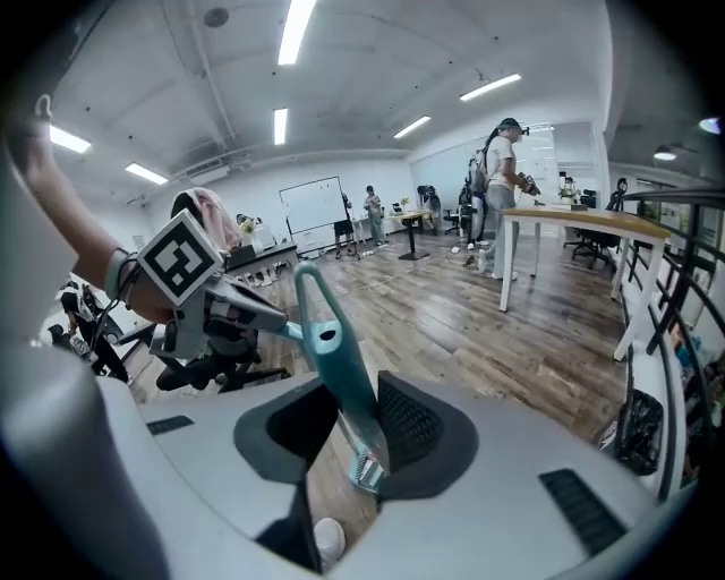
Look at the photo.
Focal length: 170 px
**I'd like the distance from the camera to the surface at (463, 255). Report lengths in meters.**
2.414 m

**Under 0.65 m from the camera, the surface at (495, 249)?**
no

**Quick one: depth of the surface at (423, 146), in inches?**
167.8 in

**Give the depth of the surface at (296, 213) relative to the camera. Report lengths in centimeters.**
317.0 cm

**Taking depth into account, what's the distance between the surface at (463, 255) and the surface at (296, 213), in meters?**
3.166 m

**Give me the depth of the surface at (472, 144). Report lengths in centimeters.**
300.5 cm

